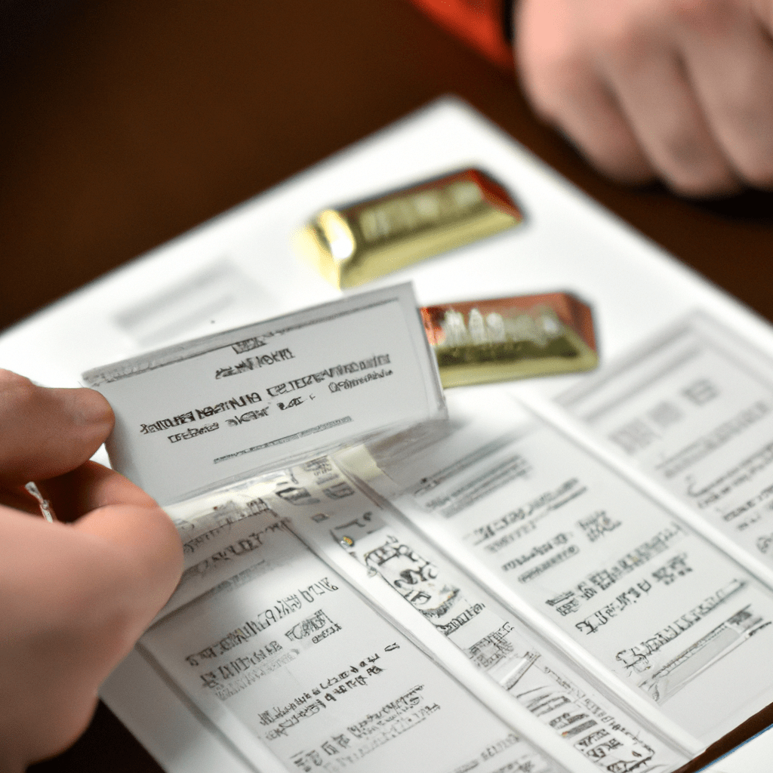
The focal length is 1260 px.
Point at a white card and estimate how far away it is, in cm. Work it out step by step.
Position in the image: (269, 392)
Edges: (108, 439), (429, 349)
Size in the image = sqrt((429 - 108)**2 + (439 - 349)**2) = 333 px
Actual size ~ 7.8 cm
Distance = focal length * actual size / size in the image = 1260 * 7.8 / 333 = 29.5 cm
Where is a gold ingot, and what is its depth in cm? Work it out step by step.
Position in the image: (406, 226)
Edges: (303, 256), (509, 197)
Size in the image = sqrt((509 - 303)**2 + (256 - 197)**2) = 214 px
Actual size ~ 6.2 cm
Distance = focal length * actual size / size in the image = 1260 * 6.2 / 214 = 36.5 cm
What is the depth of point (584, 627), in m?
0.296
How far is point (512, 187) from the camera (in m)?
0.383
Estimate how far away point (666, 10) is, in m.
0.354
